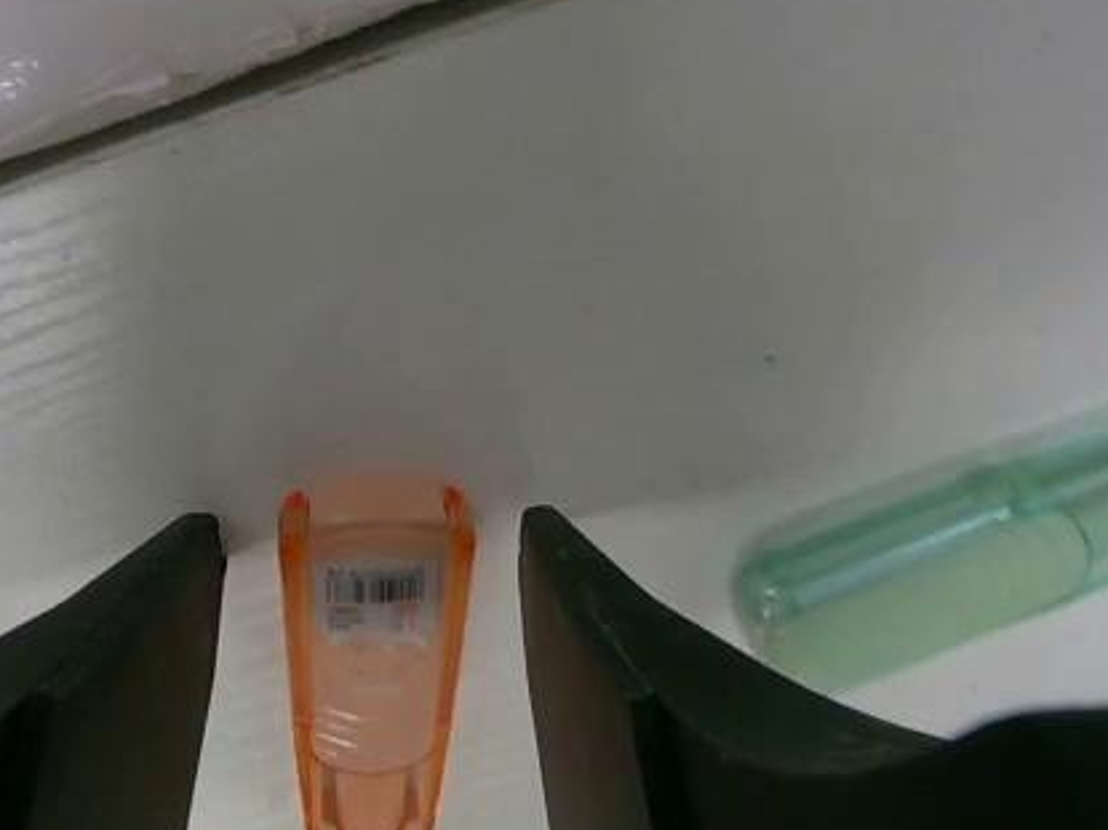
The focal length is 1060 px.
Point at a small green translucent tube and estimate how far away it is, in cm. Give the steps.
Position in the image: (861, 596)
Edge pixels: (983, 464), (1036, 613)
Span in the image = √((1036 − 983)² + (613 − 464)²) = 158 px
Real span ≈ 2.5 cm
Distance from the camera = focal length × real span ÷ span in the image = 1060 × 2.5 ÷ 158 = 16.8 cm
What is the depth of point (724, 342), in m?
0.144
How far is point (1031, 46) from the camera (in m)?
0.127
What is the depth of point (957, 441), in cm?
15.7
